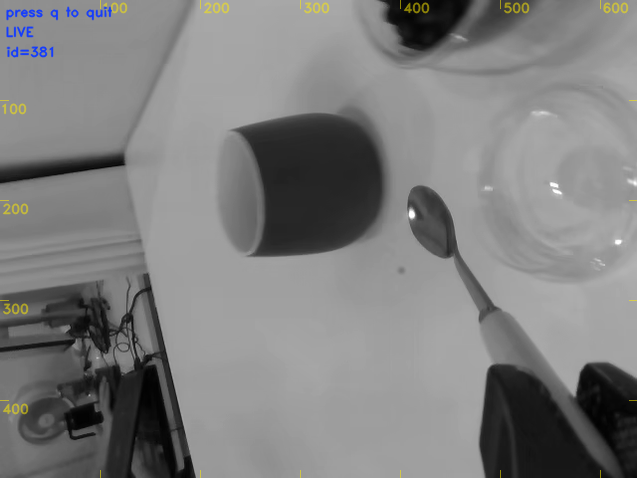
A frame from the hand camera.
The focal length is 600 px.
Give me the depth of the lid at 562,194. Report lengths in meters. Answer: 0.278
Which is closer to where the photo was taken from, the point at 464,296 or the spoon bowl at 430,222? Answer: spoon bowl at 430,222
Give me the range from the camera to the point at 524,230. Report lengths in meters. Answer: 0.300
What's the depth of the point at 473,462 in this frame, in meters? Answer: 0.364
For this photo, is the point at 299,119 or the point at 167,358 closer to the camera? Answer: point at 299,119
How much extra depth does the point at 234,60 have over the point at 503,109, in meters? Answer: 0.269
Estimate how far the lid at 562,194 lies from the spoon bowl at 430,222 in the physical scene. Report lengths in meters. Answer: 0.105
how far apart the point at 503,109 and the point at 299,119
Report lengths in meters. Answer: 0.137
